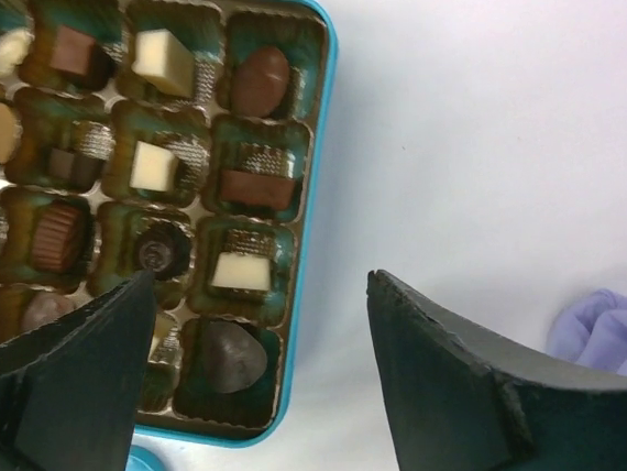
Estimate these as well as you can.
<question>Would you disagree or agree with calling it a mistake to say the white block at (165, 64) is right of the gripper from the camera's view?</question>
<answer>agree</answer>
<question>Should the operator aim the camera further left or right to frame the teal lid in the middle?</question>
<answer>left</answer>
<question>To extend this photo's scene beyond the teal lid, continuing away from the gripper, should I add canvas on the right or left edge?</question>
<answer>left</answer>
